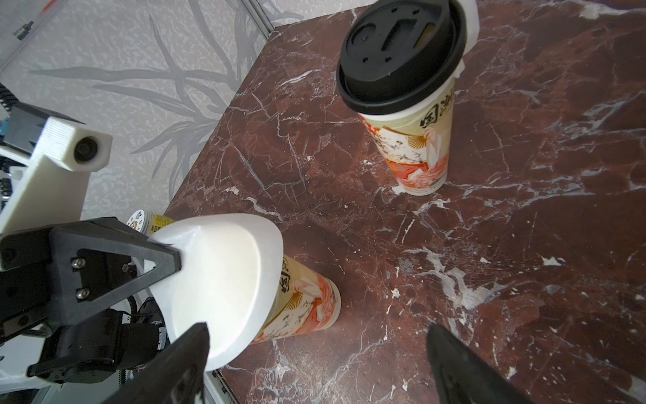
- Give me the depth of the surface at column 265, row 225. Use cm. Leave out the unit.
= 18.0
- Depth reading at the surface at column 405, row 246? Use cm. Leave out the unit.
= 27.6
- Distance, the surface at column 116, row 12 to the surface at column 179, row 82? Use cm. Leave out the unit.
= 15.8
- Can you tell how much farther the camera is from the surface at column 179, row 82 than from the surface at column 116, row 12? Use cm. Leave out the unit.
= 11.8
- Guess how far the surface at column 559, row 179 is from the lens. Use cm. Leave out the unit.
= 22.8
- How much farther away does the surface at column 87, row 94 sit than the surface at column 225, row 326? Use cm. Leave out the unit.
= 34.1
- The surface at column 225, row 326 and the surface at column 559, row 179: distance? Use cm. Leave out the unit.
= 33.0
